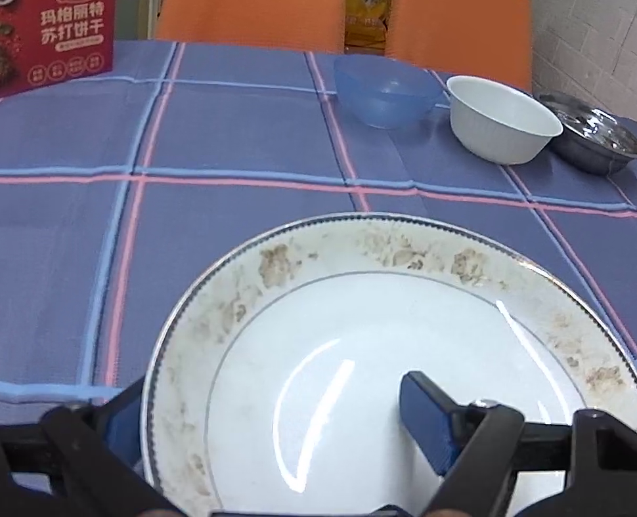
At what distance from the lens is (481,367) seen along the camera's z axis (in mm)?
173

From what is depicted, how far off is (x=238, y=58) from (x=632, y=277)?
1.450 ft

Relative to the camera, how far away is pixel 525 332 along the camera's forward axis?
0.596 ft

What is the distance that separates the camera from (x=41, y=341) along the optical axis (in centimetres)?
19.9

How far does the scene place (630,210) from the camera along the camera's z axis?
412mm

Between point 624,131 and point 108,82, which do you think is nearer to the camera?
point 108,82

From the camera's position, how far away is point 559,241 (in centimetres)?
34.4

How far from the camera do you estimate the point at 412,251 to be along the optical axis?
189 millimetres

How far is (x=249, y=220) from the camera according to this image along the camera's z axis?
29.2 cm

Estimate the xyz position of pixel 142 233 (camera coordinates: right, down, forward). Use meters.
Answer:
(-0.100, -0.014, 0.266)

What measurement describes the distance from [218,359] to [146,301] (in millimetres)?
98

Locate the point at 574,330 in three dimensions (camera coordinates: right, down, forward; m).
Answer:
(0.100, 0.028, 0.171)

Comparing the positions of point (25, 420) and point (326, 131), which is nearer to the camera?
point (25, 420)

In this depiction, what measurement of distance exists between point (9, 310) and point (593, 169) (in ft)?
1.68

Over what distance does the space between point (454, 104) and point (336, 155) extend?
0.12 meters

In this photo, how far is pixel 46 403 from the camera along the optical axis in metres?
0.18

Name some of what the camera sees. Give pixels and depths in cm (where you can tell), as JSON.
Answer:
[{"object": "blue bowl", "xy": [383, 94], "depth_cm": 38.6}, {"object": "white bowl", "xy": [501, 128], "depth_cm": 37.6}, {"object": "steel bowl", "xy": [597, 140]}, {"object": "large white plate", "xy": [325, 338], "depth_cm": 17.1}]

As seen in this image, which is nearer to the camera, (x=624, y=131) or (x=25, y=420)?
(x=25, y=420)
